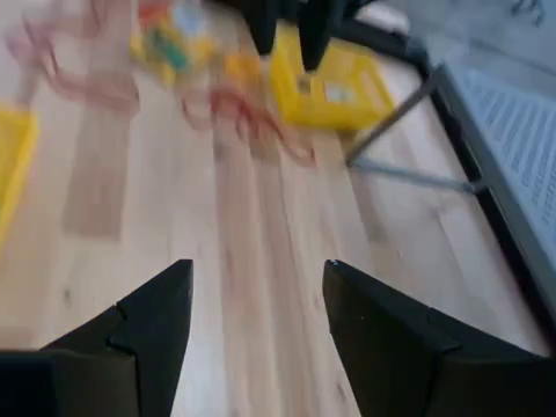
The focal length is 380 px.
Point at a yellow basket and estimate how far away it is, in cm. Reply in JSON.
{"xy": [350, 93], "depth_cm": 53.8}
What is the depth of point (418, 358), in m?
0.06
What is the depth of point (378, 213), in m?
0.45
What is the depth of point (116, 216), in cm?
32.1
